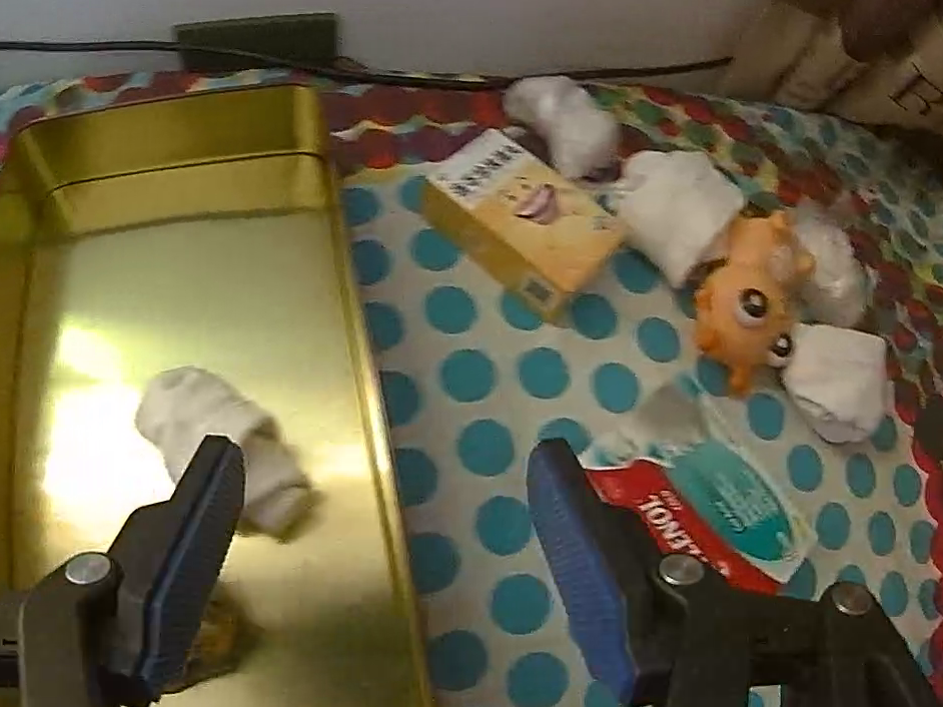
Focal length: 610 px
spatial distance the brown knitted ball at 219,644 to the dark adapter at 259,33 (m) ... 0.331
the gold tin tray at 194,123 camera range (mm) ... 292
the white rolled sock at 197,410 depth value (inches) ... 7.9
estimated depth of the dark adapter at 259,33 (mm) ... 357
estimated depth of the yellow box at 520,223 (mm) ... 276
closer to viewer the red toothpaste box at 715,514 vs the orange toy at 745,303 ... red toothpaste box
